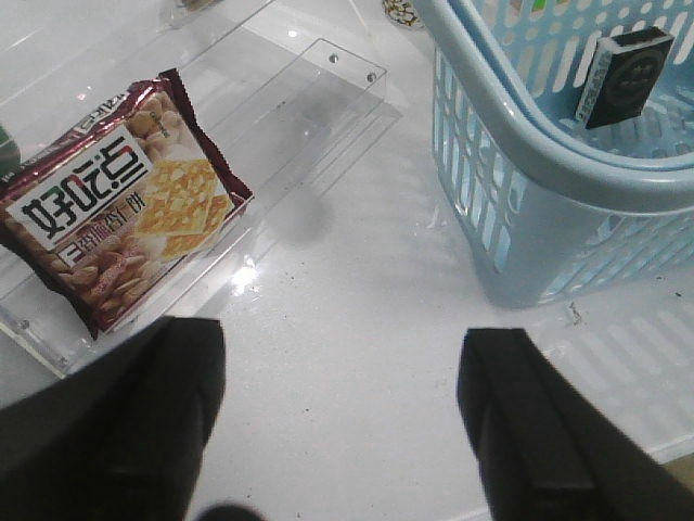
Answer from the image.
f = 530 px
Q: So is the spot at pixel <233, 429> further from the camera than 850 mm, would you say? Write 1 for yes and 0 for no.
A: 0
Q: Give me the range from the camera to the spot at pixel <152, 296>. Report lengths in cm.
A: 38.1 cm
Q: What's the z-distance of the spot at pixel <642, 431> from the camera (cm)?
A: 33.3 cm
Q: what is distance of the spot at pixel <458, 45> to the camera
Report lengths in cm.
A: 25.7 cm
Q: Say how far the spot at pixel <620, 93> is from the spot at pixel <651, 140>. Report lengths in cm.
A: 5.4 cm
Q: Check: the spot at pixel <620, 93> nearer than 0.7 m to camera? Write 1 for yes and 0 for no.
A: 1
